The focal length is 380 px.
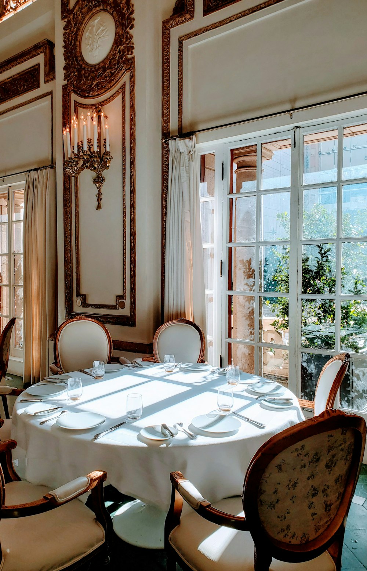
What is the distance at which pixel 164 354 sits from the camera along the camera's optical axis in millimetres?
2568

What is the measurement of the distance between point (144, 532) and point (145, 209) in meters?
2.09

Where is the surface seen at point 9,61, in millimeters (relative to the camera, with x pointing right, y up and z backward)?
(-1846, 2375, -4012)

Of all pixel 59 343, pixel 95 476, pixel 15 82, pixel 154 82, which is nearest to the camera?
pixel 95 476

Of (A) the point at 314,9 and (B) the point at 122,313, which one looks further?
(B) the point at 122,313

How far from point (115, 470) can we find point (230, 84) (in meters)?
2.54

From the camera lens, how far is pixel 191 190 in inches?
111

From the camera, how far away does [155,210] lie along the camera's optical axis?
299 cm

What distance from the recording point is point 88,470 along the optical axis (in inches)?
49.4

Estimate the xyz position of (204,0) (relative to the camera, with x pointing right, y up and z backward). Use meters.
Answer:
(0.16, 2.06, -2.74)

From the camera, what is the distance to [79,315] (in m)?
3.30

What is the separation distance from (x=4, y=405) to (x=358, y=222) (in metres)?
2.61

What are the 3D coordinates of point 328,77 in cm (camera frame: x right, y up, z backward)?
(87, 125, -227)

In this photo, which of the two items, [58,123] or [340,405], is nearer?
[340,405]

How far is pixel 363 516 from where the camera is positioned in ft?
5.92

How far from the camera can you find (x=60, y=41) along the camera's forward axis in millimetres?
3363

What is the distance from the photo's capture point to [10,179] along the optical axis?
4113 mm

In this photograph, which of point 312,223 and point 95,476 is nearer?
point 95,476

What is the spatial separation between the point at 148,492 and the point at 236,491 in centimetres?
30

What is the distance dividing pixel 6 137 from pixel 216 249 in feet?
9.57

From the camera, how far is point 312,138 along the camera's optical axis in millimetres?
2436

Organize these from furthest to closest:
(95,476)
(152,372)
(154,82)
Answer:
(154,82), (152,372), (95,476)

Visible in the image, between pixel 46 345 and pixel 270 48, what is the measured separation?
10.2ft
